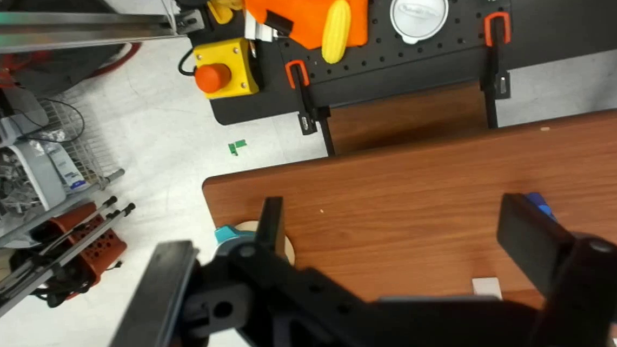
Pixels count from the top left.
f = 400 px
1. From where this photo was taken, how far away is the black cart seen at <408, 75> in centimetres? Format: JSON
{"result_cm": 55.1}
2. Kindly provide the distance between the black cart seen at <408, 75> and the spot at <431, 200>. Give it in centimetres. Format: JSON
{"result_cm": 18.1}
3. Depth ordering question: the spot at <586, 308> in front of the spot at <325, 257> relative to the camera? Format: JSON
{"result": true}
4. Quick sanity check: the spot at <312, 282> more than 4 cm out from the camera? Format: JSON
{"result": true}
